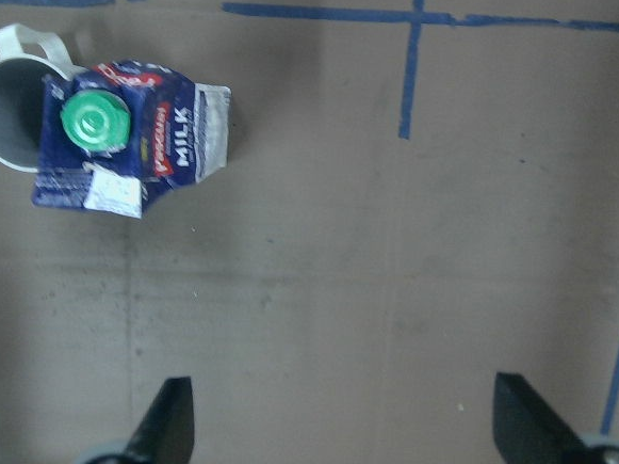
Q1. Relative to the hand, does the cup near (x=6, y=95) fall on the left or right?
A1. left

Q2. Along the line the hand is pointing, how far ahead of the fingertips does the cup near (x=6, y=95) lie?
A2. roughly 23.0 cm

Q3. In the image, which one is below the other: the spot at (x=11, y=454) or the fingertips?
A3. the spot at (x=11, y=454)

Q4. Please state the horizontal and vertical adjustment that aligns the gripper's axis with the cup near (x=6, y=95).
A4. left by 23.9 cm / up by 11.9 cm

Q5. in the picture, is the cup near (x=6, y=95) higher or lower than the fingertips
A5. higher

